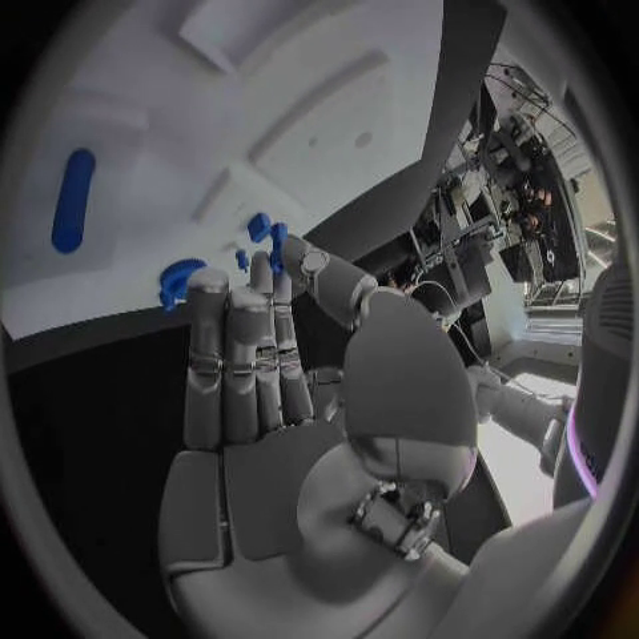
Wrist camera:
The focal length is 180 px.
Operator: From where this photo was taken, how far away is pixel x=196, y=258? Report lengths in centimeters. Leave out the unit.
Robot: 17.7
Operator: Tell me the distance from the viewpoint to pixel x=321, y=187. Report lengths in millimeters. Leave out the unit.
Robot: 175
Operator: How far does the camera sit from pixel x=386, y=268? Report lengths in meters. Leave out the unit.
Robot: 1.235
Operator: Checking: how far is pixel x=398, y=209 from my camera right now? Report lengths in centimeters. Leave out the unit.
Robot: 33.9
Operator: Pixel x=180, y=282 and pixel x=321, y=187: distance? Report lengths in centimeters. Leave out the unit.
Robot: 18.6
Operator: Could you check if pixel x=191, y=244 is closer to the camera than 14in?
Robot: Yes
